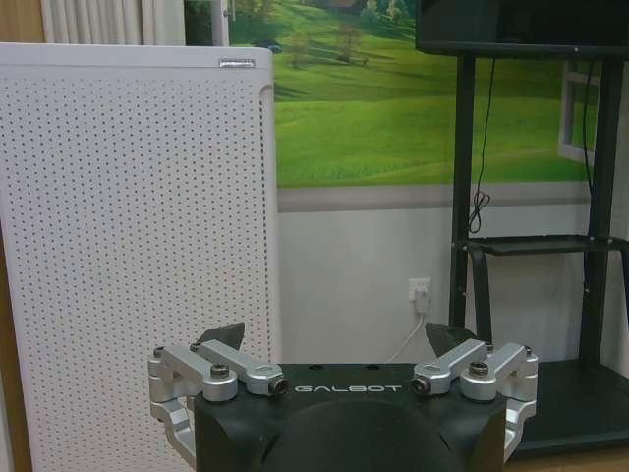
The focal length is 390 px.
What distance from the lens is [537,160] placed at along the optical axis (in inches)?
55.05

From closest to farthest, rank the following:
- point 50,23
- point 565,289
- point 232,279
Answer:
point 232,279, point 50,23, point 565,289

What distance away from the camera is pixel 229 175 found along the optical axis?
0.79 metres

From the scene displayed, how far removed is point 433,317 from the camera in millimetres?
1446

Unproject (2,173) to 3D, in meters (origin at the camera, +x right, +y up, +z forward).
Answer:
(-0.609, 0.134, 0.745)

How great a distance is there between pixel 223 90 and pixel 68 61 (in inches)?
11.49

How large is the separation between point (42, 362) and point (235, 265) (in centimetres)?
45.2

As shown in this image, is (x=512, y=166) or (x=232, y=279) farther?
(x=512, y=166)

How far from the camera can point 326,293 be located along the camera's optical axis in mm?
1396

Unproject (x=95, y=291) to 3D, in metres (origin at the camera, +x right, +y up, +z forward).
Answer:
(-0.457, -0.102, 0.798)

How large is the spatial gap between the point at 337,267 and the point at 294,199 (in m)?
0.29

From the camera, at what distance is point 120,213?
78.0 cm

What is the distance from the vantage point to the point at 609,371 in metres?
1.40

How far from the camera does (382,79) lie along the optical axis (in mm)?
1302

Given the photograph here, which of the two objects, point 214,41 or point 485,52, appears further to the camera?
point 214,41

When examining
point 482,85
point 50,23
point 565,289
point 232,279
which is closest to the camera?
point 232,279

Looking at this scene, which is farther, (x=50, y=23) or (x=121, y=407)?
(x=50, y=23)

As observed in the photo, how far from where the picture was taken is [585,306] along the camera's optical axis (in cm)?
139.8

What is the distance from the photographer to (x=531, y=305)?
1481 millimetres

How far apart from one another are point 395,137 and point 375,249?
0.40 meters

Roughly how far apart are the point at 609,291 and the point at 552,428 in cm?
62.3

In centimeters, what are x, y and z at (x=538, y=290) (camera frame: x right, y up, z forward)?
(84.8, -18.4, 147.5)

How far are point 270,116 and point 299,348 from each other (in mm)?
899
